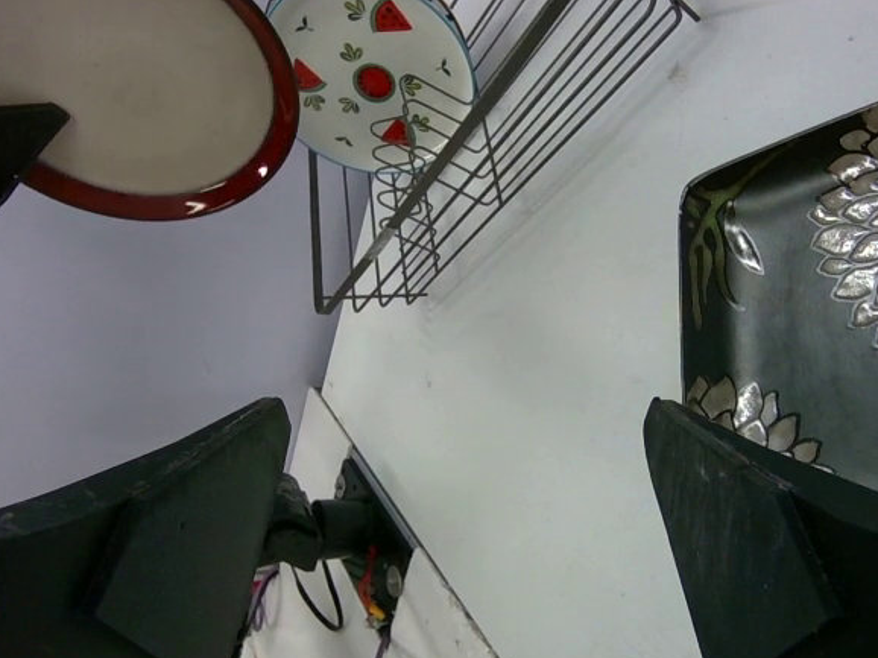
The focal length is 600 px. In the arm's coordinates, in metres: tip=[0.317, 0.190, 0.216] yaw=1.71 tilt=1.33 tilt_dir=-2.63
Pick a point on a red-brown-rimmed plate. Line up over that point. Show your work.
Red-brown-rimmed plate: at (166, 64)
Spot straight below the gripper: (859, 443)
Error right in the image ≈ -0.235 m
Error up in the image ≈ 0.237 m
Image right, in the arm's axes = (cos(yaw), sin(yaw)) = (cos(1.71), sin(1.71)) = (-0.139, 0.990)
Image up, in the arm's axes = (-sin(yaw), cos(yaw)) = (-0.990, -0.139)
Move = error right · image right + error up · image up = -0.235 · (-0.139, 0.990) + 0.237 · (-0.990, -0.139) = (-0.202, -0.266) m
Target = tip + move = (0.317, 0.190) + (-0.202, -0.266) = (0.115, -0.076) m
Distance to move = √((-0.202)² + (-0.266)²) = 0.334 m
Lined up before the move (within 0.02 m)? 0.334 ≥ 0.02, so no
